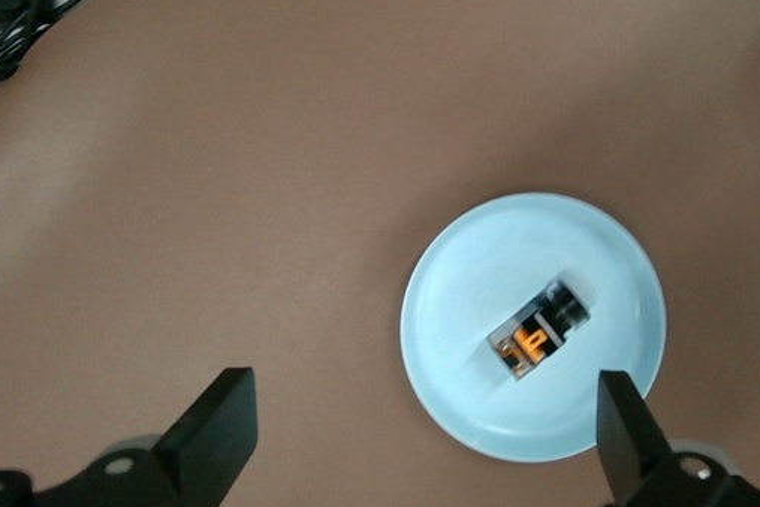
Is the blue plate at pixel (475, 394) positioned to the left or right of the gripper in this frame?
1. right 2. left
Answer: 1
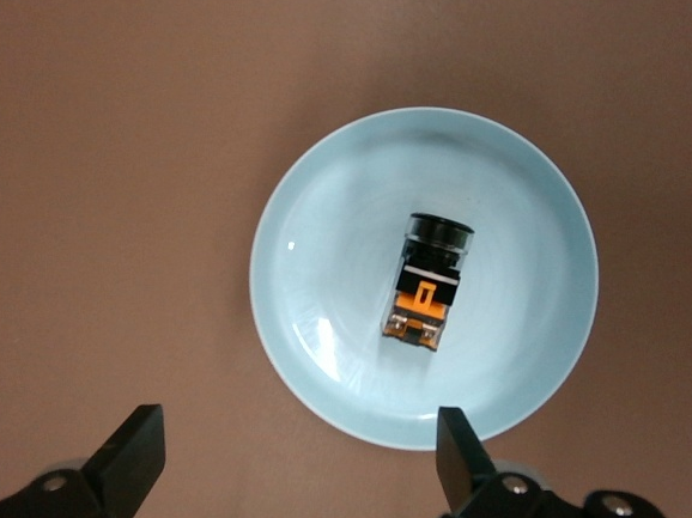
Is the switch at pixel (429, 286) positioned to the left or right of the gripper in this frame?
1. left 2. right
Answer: 2
